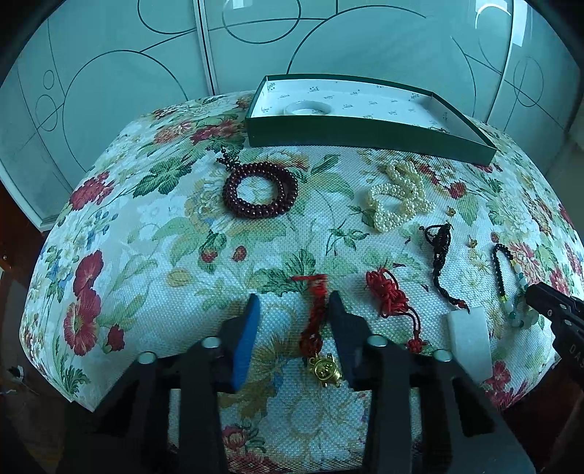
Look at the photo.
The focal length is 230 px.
Can you tell how much farther the camera is from the spot at pixel (454, 263) than from the gold charm at (325, 370)? 38mm
What depth would a depth sensor at the camera report for the green box at (365, 137)? 212mm
What's the distance to the white jade slab at (469, 343) from the camera position? 102mm
Depth-wise, which is further back, the spot at pixel (416, 275) or the spot at pixel (351, 67)? the spot at pixel (351, 67)
